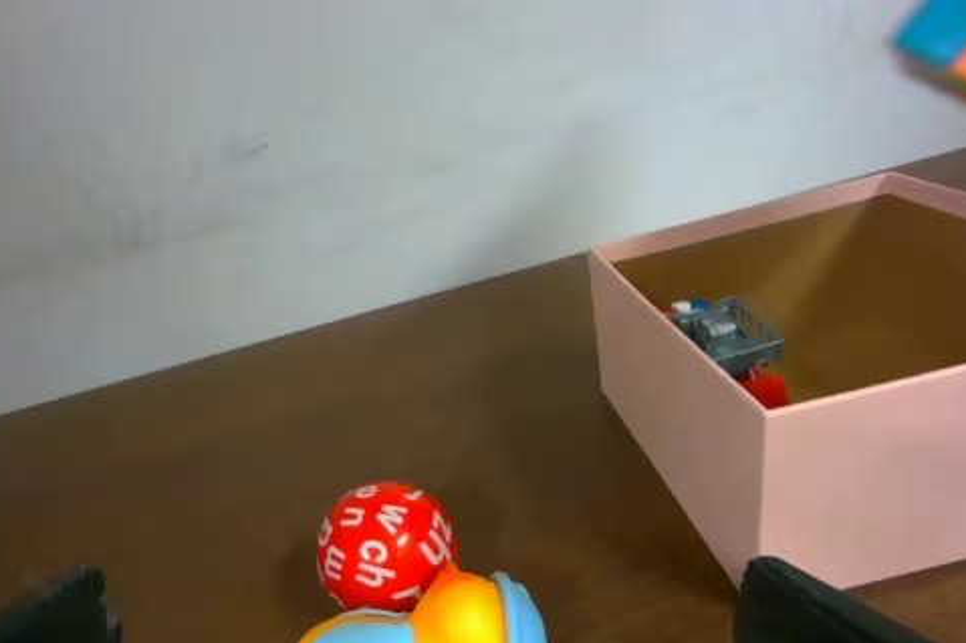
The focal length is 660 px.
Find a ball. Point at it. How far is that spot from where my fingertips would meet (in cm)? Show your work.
Where the fingertips would meet: pixel (425, 596), depth ≈ 9.5 cm
Ball: pixel (386, 545), depth ≈ 28.7 cm
Forward = object depth - fingertip depth = 28.7 - 9.5 = 19.2 cm
Right of the fingertips ≈ -1.9 cm
Down from the fingertips ≈ 4.5 cm
Distance = √(forward² + right² + down²) = √(19.2² + (-1.9)² + 4.5²) = 19.8 cm
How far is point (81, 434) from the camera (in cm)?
55.1
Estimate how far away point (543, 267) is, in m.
0.641
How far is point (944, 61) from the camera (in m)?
0.230
